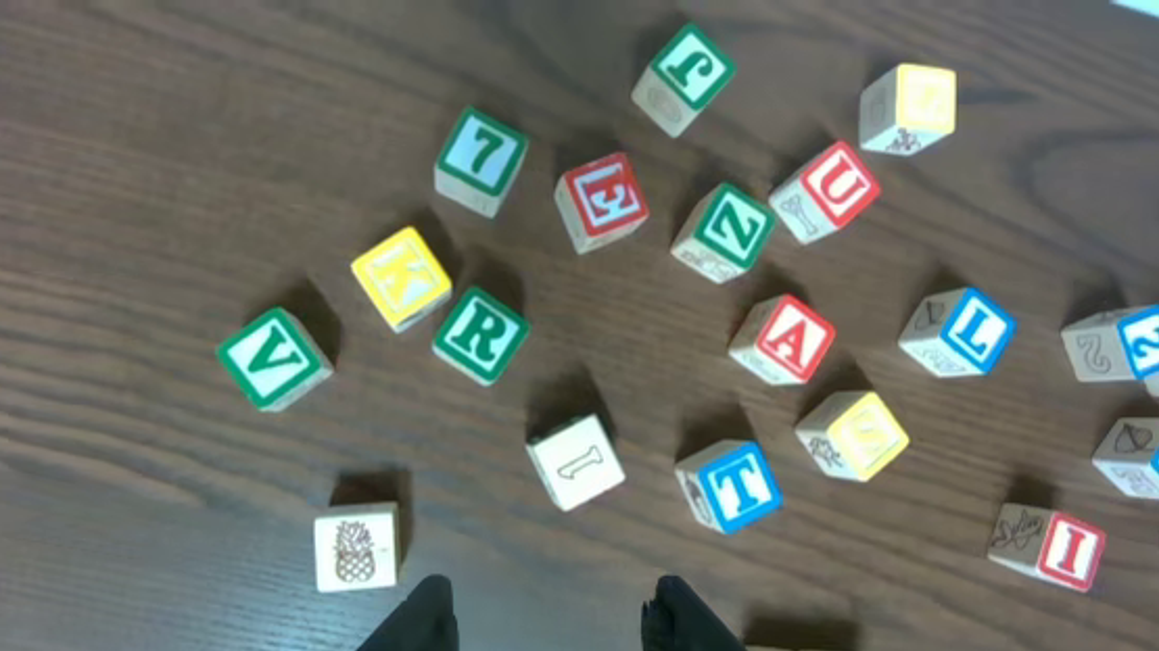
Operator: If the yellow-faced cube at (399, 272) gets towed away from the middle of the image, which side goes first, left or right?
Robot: left
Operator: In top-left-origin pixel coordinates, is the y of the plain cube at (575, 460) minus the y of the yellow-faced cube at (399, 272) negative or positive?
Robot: positive
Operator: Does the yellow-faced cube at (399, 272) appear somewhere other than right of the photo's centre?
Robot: yes
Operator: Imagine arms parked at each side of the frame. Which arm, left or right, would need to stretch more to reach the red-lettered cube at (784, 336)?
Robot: left
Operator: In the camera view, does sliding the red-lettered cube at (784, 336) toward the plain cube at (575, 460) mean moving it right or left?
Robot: left
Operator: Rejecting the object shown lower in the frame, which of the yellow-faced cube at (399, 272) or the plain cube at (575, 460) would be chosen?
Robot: the yellow-faced cube
